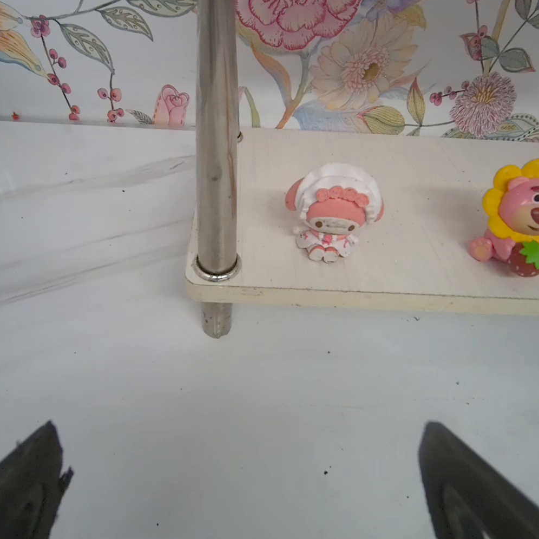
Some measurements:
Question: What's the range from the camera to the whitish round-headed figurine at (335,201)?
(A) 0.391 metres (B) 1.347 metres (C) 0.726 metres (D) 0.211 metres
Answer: (D)

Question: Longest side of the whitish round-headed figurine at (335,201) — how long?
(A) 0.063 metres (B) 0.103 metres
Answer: (A)

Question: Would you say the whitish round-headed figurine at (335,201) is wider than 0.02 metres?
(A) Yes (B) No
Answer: (A)

